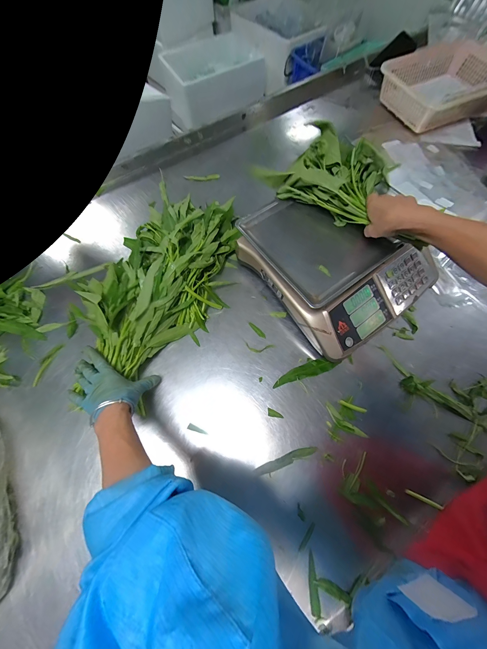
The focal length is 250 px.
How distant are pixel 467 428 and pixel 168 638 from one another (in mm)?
560

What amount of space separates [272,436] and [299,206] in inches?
18.64

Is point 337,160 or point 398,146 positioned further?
point 398,146

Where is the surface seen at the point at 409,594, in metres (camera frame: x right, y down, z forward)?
(0.107, 0.175, 0.159)

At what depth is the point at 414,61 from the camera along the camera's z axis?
0.72m

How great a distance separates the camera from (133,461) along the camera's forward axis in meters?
0.30

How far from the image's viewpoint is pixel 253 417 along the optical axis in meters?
0.48

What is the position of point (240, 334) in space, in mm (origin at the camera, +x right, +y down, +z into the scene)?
(-6, 22, 541)

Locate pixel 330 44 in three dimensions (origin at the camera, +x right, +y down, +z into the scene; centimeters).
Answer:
(37.4, -120.8, 106.6)

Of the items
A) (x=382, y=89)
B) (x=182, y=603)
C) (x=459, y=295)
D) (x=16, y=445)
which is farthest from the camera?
(x=382, y=89)

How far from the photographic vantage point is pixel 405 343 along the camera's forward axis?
0.53m

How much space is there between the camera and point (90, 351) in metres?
0.47

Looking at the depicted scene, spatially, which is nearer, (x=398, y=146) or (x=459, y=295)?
(x=459, y=295)

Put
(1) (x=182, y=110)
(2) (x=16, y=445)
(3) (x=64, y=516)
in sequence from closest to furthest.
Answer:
(3) (x=64, y=516) < (2) (x=16, y=445) < (1) (x=182, y=110)

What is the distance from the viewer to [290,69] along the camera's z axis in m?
1.20

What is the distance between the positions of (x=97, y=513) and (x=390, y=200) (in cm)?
58.1

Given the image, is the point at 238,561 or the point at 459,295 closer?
the point at 238,561

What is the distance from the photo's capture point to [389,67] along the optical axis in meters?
0.67

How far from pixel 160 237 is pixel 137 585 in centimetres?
60.3

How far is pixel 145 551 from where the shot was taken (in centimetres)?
19.4

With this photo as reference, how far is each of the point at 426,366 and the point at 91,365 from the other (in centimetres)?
66.4

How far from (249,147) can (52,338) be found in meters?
0.72

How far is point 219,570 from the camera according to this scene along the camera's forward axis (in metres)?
0.18
